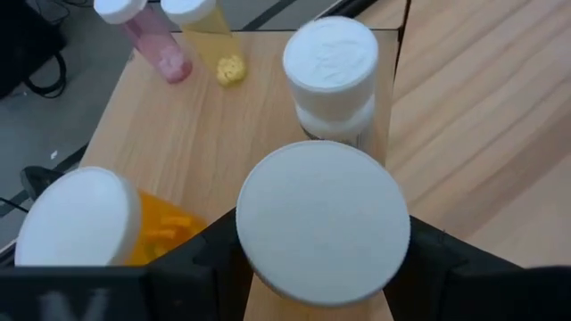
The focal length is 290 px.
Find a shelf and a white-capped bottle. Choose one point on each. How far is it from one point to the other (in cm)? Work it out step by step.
Shelf: pixel (224, 134), depth ≈ 17.5 cm
White-capped bottle: pixel (323, 233), depth ≈ 7.1 cm
Gap across the image ≈ 5.8 cm
Depth gap = 17.5 − 7.1 = 10.4 cm
Straight-line distance = √(gap across the image² + depth gap²) = √(5.8² + 10.4²) = 11.9 cm
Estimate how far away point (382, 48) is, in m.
0.174
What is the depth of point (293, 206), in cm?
7.4
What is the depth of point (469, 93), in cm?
30.6
